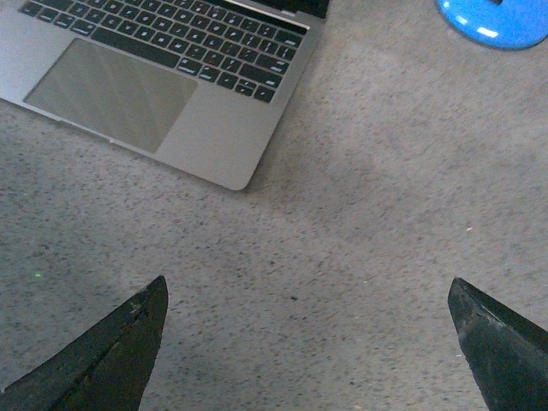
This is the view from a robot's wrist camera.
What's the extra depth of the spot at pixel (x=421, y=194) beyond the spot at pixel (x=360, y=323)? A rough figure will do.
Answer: Close to 4 cm.
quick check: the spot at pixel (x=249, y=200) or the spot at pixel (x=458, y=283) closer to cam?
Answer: The closer one is the spot at pixel (x=458, y=283).
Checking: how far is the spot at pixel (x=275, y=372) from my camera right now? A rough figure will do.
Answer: Close to 24 cm.
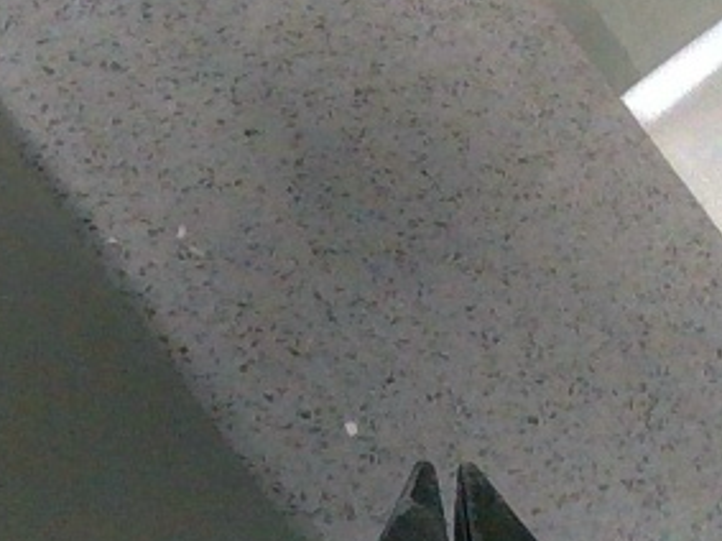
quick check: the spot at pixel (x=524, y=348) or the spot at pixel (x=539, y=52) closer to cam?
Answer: The closer one is the spot at pixel (x=524, y=348).
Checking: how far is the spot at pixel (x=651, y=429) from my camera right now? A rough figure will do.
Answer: Close to 33 cm.
